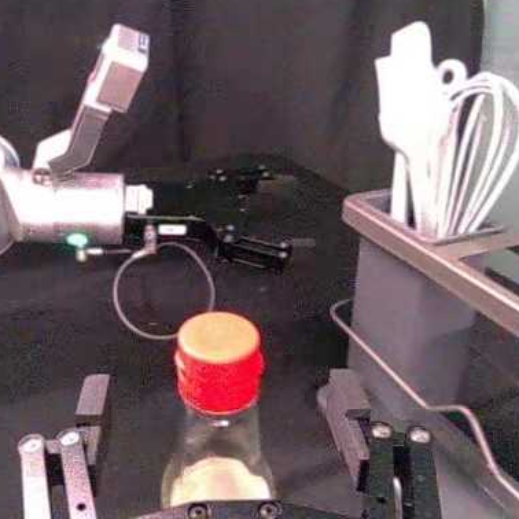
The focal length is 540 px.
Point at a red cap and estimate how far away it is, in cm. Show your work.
Location: (218, 360)
Edge pixels: (218, 312), (218, 413)
Apparent span = 413 - 312 = 101 px
Physical span: about 3.5 cm
Distance = focal length * physical span / apparent span = 540 * 3.5 / 101 = 18.7 cm
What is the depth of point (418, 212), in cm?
30.6
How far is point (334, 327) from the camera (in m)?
0.47
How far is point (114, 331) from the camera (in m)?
0.48
